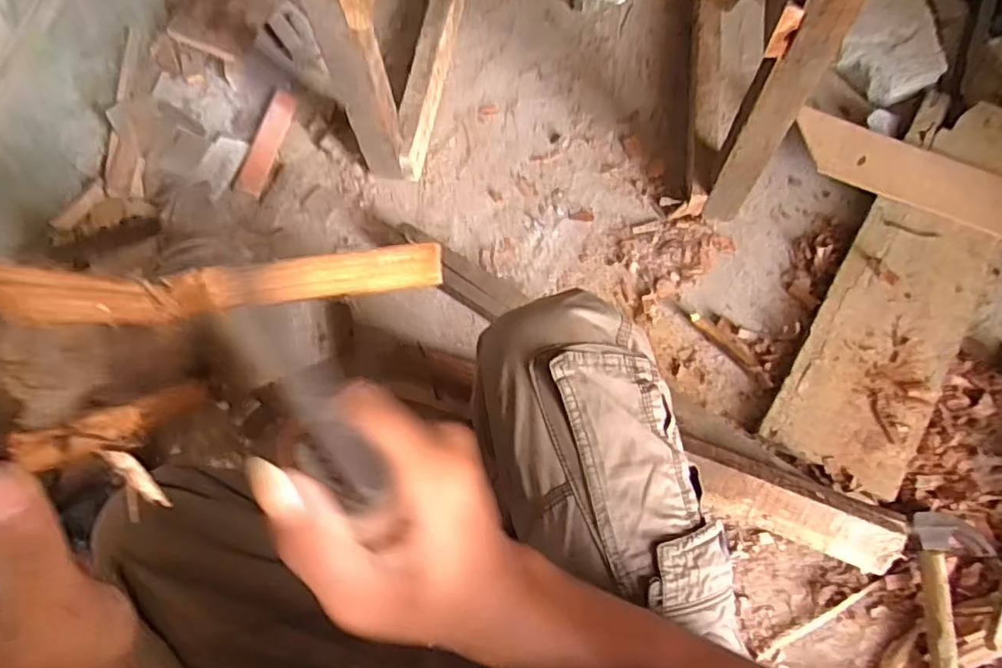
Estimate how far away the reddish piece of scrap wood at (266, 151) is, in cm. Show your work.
Opposite edges: (290, 93), (245, 195)
Actual span: about 17.8 cm
Span in the image = sqrt((290 - 245)^2 + (195 - 93)^2) = 111 px
Focal length: about 610 px
Depth = focal length * actual span / span in the image = 610 * 17.8 / 111 = 97.8 cm
